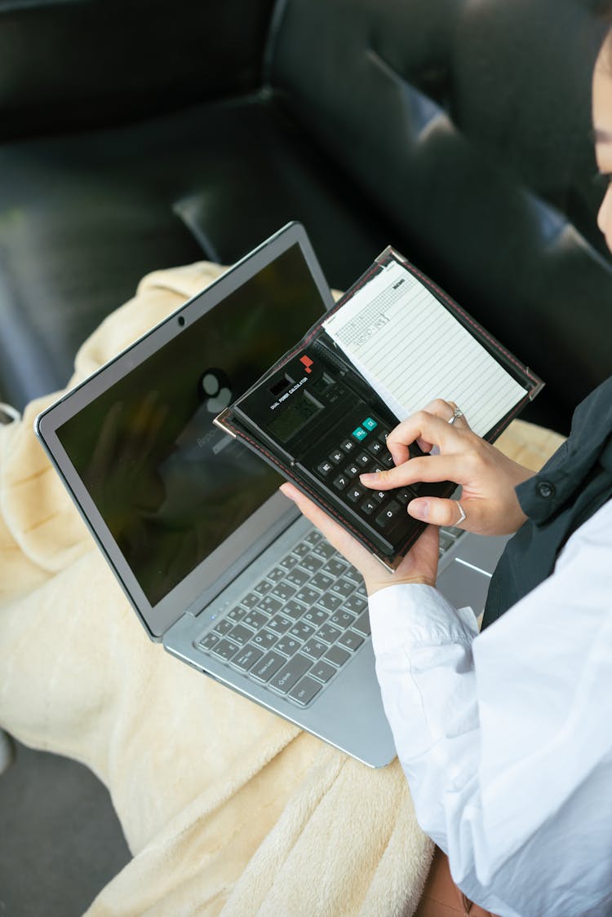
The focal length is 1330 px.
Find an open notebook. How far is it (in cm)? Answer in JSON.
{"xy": [375, 394], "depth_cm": 103.0}
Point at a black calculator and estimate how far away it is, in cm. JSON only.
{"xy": [333, 446], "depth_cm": 100.0}
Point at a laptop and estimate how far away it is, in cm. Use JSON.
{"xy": [234, 509], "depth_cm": 111.9}
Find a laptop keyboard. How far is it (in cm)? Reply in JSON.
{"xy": [299, 620], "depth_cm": 108.9}
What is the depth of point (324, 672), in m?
1.054
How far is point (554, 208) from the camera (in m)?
1.326
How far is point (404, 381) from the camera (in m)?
1.036
